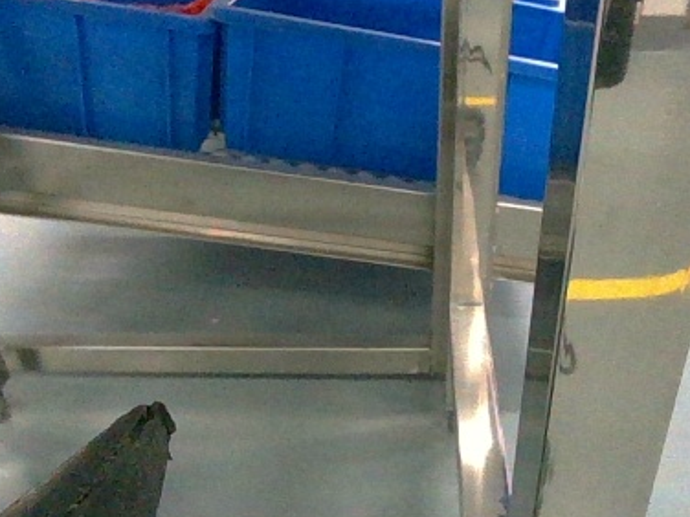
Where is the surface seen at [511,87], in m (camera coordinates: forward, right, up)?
(0.831, 0.190, 0.196)

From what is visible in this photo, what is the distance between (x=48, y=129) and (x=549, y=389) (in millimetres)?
818

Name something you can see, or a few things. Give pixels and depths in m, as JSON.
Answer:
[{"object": "similar post", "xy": [621, 263], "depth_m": 0.196}]

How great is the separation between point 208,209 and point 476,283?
1.089ft

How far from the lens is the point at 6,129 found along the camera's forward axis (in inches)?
34.23

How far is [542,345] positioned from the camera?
229mm

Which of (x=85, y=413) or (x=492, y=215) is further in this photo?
(x=85, y=413)

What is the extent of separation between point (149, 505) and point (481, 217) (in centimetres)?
67.2

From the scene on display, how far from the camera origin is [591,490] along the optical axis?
242mm

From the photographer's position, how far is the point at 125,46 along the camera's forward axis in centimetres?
83.4

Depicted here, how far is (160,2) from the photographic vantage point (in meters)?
1.117

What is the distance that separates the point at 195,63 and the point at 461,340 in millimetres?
425

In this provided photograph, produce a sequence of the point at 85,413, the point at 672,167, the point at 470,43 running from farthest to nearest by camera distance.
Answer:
the point at 85,413 → the point at 470,43 → the point at 672,167

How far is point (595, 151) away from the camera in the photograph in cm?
18.1

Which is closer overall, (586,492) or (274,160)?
(586,492)

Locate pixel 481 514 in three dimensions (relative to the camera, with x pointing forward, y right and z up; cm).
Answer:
(56.3, 10.6, -19.9)

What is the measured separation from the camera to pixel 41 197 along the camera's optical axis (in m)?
0.901

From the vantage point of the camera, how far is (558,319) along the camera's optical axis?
210 mm
